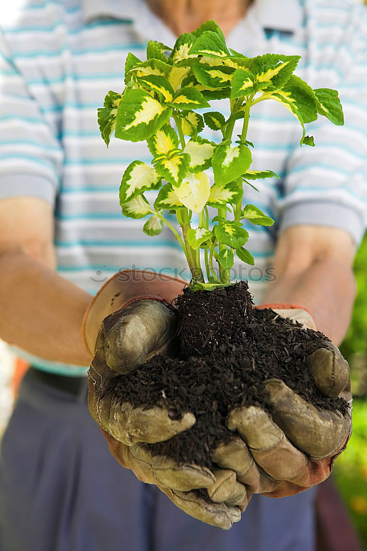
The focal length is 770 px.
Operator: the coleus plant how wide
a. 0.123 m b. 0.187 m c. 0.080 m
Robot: b
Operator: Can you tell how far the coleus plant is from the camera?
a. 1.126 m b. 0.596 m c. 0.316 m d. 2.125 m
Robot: b
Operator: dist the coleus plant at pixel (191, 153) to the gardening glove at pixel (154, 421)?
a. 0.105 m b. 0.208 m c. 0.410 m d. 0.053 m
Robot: b
